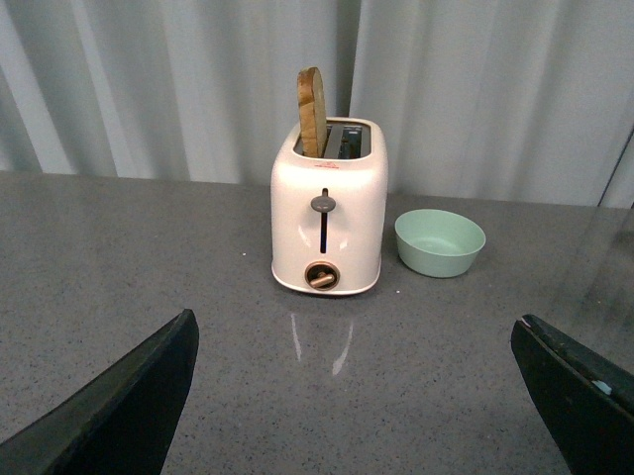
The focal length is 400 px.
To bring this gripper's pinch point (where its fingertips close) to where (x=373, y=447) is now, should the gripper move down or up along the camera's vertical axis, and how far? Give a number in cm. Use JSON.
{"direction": "down", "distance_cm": 14.3}

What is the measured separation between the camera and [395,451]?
31.4 cm

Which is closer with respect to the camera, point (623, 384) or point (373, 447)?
point (623, 384)

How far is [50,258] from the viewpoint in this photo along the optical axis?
54.1cm

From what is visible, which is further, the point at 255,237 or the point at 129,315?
the point at 255,237

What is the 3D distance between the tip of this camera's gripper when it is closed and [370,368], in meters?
0.306

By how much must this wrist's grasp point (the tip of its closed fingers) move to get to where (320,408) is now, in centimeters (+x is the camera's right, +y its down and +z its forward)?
(-0.6, 12.4, 24.6)

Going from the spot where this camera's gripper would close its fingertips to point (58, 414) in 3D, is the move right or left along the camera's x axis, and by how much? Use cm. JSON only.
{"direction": "left", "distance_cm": 5.2}

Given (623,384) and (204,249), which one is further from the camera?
(204,249)

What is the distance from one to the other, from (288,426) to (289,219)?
19.9 centimetres

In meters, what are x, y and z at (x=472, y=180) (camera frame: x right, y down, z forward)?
(0.283, -0.114, 0.717)

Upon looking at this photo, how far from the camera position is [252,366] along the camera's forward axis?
1.264ft

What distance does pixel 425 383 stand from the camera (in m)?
0.372

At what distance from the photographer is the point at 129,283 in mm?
495

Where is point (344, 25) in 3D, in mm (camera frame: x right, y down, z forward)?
(42, -329, 593)

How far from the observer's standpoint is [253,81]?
0.669m

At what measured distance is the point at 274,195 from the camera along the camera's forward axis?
0.420m

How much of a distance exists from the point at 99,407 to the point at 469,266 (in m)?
0.506

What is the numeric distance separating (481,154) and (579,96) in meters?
0.163

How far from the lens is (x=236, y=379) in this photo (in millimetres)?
372

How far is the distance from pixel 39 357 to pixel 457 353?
0.421 metres

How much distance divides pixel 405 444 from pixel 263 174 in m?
0.555

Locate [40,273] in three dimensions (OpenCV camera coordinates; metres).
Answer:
(-0.361, 0.040, 0.512)

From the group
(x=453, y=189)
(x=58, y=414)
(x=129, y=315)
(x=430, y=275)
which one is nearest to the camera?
(x=58, y=414)

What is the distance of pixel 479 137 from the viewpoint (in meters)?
0.668

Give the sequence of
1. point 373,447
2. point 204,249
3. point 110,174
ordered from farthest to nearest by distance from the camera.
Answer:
point 110,174 > point 204,249 > point 373,447

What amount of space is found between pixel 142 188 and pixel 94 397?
75.1cm
